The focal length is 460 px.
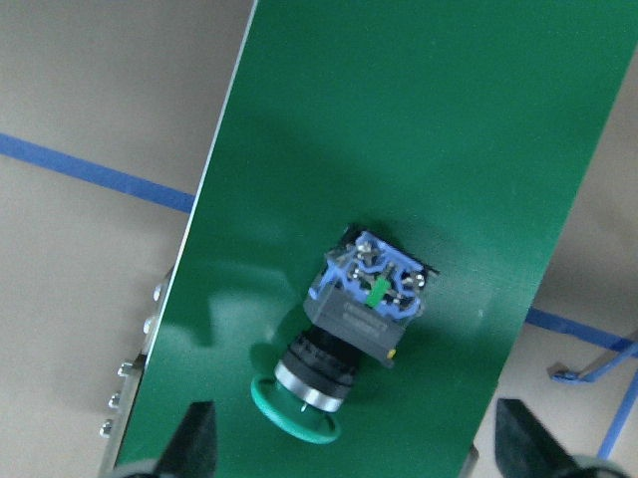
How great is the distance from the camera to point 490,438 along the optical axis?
0.997ft

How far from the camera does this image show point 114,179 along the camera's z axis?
9.39 inches

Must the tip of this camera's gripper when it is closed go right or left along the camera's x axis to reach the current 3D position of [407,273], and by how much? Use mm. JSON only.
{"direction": "right", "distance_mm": 21}

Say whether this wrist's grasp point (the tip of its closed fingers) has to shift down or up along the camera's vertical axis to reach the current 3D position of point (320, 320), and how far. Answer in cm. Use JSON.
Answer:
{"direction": "up", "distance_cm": 2.7}

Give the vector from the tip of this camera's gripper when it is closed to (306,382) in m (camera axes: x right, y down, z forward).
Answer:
(-0.018, -0.002, 0.018)

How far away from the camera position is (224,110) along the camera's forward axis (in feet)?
0.56

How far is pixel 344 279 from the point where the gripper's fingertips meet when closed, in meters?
0.04

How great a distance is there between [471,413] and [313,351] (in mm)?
84

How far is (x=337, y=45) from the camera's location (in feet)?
0.56

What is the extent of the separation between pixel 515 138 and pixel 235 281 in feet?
0.42

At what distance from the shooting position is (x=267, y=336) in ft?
0.62

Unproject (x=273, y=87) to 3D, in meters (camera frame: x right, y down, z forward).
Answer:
(-0.018, -0.056, 0.172)

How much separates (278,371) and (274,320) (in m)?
0.02

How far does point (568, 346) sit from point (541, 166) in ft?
0.53

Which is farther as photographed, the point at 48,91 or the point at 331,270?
the point at 48,91

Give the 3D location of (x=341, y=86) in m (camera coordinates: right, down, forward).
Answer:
(0.007, -0.058, 0.175)

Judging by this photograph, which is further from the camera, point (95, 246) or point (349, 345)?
point (95, 246)

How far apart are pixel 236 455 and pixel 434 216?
13.3 cm

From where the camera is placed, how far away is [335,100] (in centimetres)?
17.6

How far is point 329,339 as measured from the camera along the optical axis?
182 mm

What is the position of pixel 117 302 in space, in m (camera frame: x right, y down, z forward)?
(-0.112, 0.035, 0.251)

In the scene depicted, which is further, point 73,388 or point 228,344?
point 73,388

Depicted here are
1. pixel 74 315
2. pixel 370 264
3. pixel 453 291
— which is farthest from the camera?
pixel 74 315

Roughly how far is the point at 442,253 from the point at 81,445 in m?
0.23

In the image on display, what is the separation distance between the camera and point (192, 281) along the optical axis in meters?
0.18

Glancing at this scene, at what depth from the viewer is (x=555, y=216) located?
196 millimetres

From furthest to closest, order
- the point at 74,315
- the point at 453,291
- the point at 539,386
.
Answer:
1. the point at 539,386
2. the point at 74,315
3. the point at 453,291
